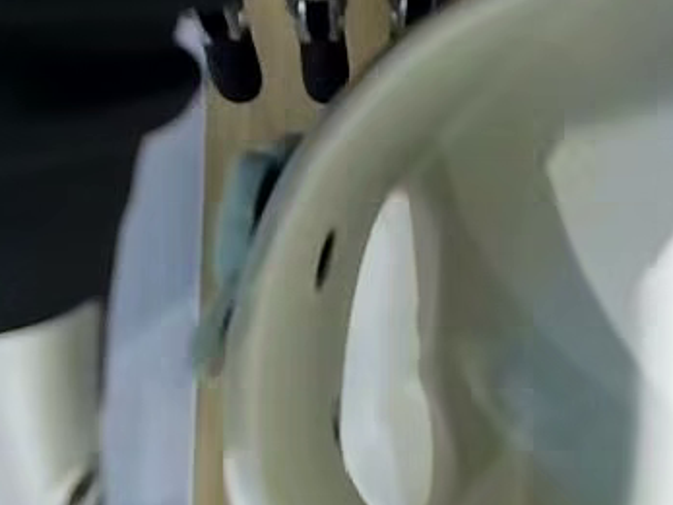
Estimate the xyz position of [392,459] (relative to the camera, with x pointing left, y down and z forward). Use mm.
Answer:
(-13, 47, 143)

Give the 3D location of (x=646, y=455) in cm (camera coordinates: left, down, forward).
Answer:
(-5.9, 3.8, 11.7)

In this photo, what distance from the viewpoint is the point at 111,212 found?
6.6 centimetres

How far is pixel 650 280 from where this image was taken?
4.56 inches

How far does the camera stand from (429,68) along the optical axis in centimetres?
9.5

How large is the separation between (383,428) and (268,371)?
48 millimetres

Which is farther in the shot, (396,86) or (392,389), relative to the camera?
(392,389)

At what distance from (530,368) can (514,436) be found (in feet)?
0.05

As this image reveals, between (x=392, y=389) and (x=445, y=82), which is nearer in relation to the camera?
(x=445, y=82)

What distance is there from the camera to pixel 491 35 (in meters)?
0.09

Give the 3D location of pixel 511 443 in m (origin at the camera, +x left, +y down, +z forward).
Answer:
(-0.036, 0.039, 0.127)

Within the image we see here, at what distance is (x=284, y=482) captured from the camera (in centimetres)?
10.7

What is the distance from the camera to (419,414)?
142mm

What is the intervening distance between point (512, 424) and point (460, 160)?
0.06 metres

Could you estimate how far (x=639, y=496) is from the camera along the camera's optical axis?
4.60 inches

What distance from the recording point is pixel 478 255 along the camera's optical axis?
127mm

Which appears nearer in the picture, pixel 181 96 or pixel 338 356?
pixel 181 96

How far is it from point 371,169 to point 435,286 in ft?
0.11

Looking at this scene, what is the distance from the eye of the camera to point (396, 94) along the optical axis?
0.10 meters

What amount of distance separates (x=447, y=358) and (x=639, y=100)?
65 millimetres

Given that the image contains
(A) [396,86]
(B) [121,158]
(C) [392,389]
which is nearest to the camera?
(B) [121,158]

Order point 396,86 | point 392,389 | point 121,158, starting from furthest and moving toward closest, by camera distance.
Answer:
1. point 392,389
2. point 396,86
3. point 121,158

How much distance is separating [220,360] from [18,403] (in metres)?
0.05
